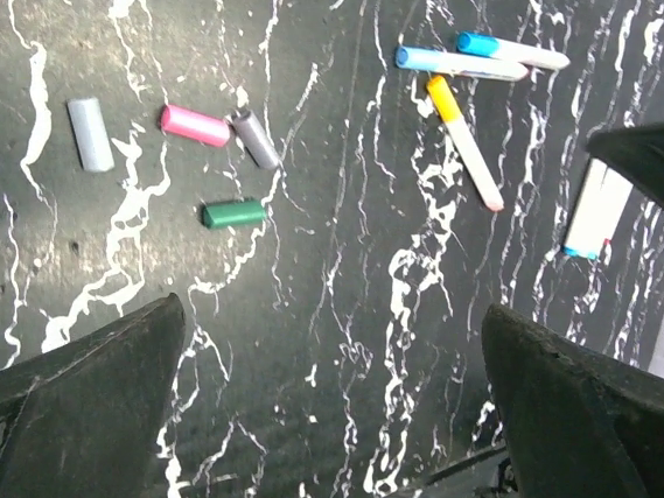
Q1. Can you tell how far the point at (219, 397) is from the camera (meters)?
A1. 0.299 meters

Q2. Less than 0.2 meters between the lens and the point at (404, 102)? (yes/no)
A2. No

